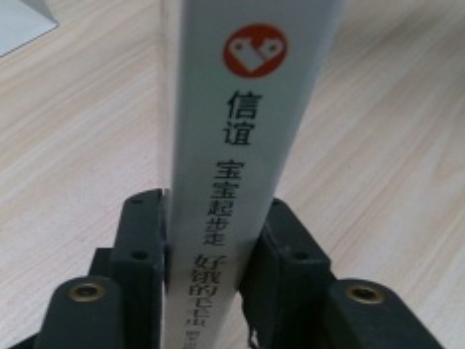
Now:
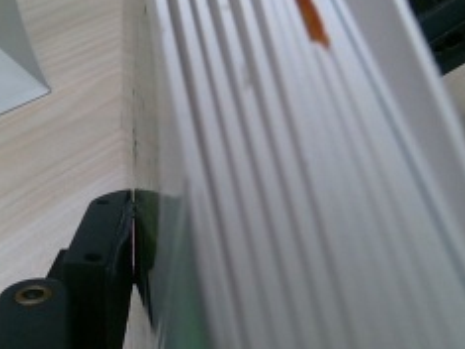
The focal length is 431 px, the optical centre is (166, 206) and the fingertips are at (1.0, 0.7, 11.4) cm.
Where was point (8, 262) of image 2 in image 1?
[35, 167]
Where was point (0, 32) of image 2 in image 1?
out of view
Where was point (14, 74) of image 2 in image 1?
[23, 13]
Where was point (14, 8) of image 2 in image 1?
out of view
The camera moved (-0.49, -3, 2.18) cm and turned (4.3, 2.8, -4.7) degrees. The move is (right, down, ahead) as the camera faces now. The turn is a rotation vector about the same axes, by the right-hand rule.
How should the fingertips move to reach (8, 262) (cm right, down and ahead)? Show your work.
In image 1: (35, 167)
Lens distortion: small
With the camera's turn undone = (35, 167) rotated by (-4.3, -2.8, 4.7) degrees = (15, 187)
Disparity in y = 187 − 262 = -75 px
Pixels from centre = 187 − 206 = -19 px
Depth = (focal length × move down − pixels from centre × move ahead) ÷ disparity = (431 × (-3) − (-19) × 2.18) ÷ (-75) = (-1293 − (-41.42)) ÷ (-75) = -1251.58 ÷ (-75) = 16.7 cm
Right of the camera = (x − centre x) × depth ÷ focal length = (8 − 166) × 16.7 ÷ 431 = -6.1 cm
Down from the camera = (y − centre y) × depth ÷ focal length = (262 − 206) × 16.7 ÷ 431 = 2.2 cm
From the fingertips = (right, down, depth) − fingertips = (-6.1, 2.2, 16.7) − (1.0, 0.7, 11.4) = (-7.1, 1.5, 5.3) cm
Between the fingers? no
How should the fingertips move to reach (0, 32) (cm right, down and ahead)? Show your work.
In image 1: out of view, so can't triangulate
Depth ≈ 24.7 cm
Right of the camera = (x − centre x) × depth ÷ focal length = (0 − 166) × 24.7 ÷ 431 = -9.5 cm
Down from the camera = (y − centre y) × depth ÷ focal length = (32 − 206) × 24.7 ÷ 431 = -10.0 cm
From the fingertips = (right, down, depth) − fingertips = (-9.5, -10.0, 24.7) − (1.0, 0.7, 11.4) = (-10.5, -10.7, 13.3) cm
Between the fingers? no
